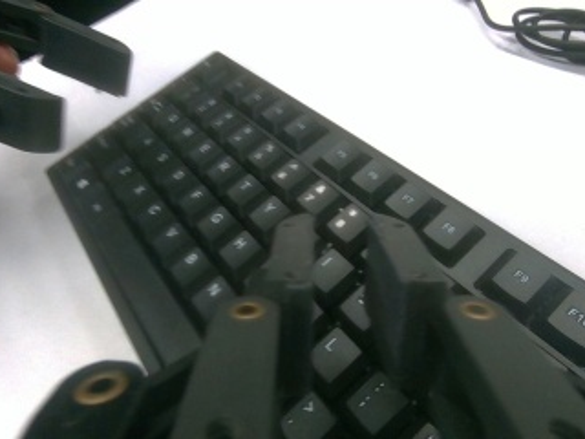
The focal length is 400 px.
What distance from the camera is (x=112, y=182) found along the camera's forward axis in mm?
206

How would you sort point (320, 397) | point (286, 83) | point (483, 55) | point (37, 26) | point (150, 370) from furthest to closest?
point (286, 83)
point (483, 55)
point (37, 26)
point (150, 370)
point (320, 397)

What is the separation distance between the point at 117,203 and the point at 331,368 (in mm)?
139

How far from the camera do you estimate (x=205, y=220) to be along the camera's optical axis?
0.566 feet

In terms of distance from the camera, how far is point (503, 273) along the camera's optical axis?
126 mm

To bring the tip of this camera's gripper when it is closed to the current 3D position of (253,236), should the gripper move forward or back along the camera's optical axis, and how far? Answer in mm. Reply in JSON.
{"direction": "forward", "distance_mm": 57}

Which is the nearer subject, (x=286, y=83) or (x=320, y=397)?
(x=320, y=397)

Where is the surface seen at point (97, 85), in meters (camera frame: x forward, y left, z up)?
(0.201, 0.097, 0.067)

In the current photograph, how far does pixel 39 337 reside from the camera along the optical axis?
0.184 metres

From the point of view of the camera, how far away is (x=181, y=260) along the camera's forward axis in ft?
0.540

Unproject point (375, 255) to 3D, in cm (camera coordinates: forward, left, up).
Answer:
(9.5, -2.0, -0.9)

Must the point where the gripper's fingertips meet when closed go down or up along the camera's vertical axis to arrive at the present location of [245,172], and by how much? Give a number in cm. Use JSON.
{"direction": "up", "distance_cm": 2.8}

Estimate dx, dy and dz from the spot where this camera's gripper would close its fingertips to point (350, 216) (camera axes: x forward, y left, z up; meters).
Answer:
(0.041, -0.010, 0.008)

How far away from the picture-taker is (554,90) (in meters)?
0.195

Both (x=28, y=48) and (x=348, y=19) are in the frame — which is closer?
(x=28, y=48)

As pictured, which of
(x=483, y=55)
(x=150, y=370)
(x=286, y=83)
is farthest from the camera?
(x=286, y=83)

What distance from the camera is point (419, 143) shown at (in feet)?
0.646

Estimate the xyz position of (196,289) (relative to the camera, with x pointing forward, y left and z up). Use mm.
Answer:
(157, 37, -28)

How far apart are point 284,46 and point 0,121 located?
18.7cm

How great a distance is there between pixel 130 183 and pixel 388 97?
14.5 centimetres

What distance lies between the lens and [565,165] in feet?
0.555

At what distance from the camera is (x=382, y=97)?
8.77 inches

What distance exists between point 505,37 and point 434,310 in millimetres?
221

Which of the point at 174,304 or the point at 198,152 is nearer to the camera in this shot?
the point at 174,304

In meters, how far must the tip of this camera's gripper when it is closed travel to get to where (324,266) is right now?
0.034

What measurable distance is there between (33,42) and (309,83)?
0.144 meters

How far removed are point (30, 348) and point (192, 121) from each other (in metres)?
0.136
